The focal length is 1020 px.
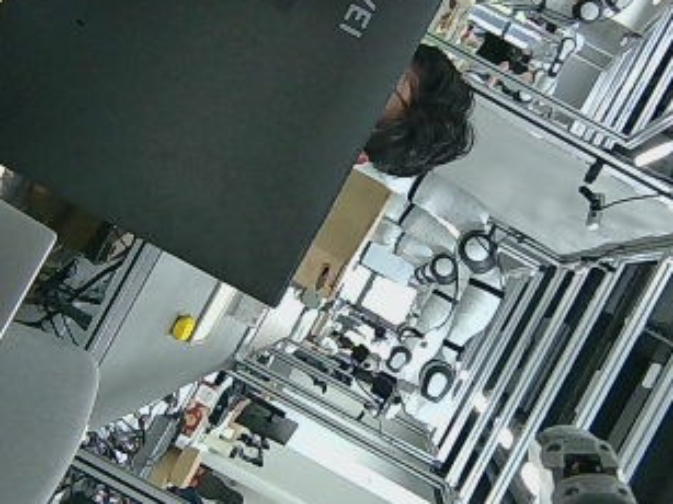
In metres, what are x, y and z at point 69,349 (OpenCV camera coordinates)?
(-0.479, 0.176, 1.848)

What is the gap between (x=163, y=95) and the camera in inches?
32.26

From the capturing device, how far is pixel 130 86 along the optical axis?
825 millimetres

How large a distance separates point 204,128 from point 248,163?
0.046 metres

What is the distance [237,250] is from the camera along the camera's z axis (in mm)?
796

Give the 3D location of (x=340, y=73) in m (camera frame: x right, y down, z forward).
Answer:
(0.004, -0.140, 0.800)

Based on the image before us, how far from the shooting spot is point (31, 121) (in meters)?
0.838

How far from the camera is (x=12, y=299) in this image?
92.4 cm

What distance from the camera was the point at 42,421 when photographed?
187.7 cm

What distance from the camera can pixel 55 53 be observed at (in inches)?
33.09

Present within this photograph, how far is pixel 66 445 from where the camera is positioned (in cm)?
189.4

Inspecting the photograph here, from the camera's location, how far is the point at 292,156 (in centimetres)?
79.7

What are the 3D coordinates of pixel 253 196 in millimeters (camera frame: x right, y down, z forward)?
(-65, -43, 798)
